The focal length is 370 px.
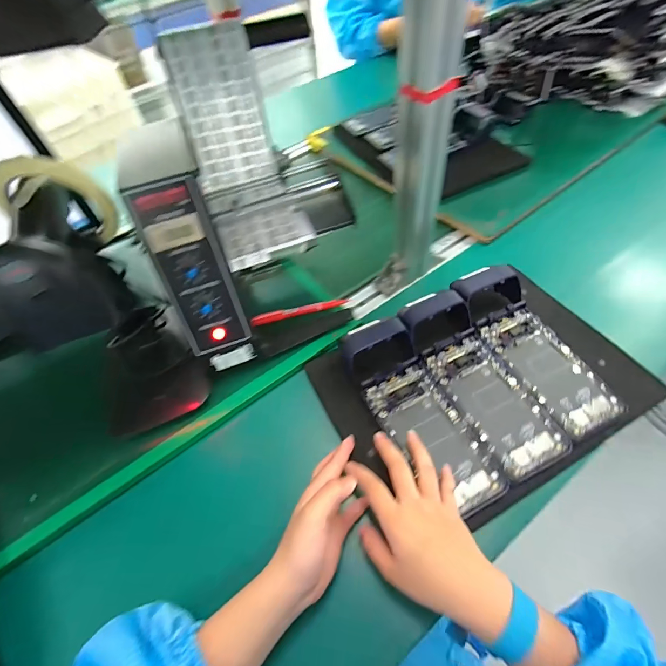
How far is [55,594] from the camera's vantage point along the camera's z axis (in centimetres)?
34.8

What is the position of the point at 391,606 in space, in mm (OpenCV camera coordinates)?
(52, 246, 329)

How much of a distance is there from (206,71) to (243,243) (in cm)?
17.7

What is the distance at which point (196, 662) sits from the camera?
0.255 m

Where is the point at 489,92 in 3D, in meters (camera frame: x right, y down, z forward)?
(0.350, -0.540, 0.821)

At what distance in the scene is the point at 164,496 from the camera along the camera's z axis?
43.6 centimetres

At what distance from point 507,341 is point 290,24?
431 millimetres

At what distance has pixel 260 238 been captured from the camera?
1.309 feet

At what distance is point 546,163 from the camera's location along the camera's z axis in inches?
34.60

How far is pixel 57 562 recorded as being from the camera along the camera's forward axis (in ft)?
1.178

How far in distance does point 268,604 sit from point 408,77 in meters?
0.462

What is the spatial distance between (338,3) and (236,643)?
1460 mm

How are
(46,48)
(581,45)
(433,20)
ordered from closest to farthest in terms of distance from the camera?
1. (433,20)
2. (581,45)
3. (46,48)

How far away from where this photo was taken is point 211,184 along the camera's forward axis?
425 mm

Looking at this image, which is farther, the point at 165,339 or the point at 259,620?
the point at 165,339

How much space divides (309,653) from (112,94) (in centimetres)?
143.9

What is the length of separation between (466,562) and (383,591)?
0.101m

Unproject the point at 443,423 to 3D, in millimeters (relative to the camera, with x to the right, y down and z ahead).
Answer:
(120, 98, 395)

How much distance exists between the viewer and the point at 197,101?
0.388 metres

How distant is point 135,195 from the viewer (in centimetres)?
33.7

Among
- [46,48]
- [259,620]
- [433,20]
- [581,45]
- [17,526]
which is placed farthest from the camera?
[46,48]

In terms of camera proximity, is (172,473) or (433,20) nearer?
(433,20)
